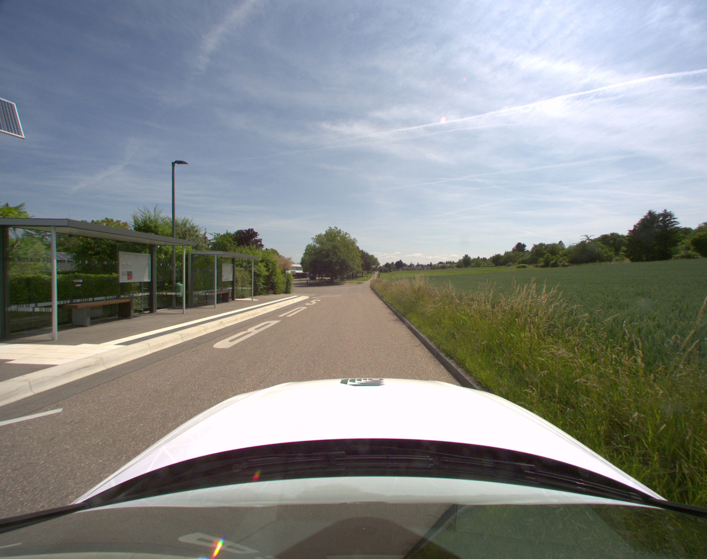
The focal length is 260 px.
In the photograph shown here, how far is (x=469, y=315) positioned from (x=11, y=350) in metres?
8.57

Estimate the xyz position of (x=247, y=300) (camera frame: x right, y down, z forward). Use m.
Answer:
(-6.37, 1.31, 15.24)

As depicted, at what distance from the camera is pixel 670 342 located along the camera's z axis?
2.43m

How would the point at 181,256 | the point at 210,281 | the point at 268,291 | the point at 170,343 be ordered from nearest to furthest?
the point at 170,343 → the point at 181,256 → the point at 210,281 → the point at 268,291

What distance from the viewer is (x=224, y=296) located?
14408 millimetres

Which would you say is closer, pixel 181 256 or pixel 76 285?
pixel 76 285

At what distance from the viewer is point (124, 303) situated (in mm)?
8277

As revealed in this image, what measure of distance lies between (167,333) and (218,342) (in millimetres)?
1331

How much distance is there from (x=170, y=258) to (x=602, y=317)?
45.0 ft

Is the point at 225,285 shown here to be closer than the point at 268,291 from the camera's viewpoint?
Yes

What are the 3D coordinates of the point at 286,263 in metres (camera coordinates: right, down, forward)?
(-7.62, -1.53, 28.07)

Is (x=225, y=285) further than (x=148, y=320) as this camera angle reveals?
Yes

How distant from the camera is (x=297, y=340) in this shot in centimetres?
663

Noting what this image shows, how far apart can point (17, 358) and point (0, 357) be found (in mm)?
180

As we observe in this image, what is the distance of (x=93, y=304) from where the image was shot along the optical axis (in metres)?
7.17

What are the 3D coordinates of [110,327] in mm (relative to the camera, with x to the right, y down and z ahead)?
(-6587, 1287, 7018)

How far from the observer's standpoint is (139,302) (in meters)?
9.76

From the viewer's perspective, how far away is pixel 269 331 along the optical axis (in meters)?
7.80

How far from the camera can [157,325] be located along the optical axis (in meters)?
7.47

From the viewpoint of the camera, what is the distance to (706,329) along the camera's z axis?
102 inches

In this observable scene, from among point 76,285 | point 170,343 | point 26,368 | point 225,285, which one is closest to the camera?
point 26,368

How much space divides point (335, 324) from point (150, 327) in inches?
201

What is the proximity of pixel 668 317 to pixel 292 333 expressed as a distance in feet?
23.7
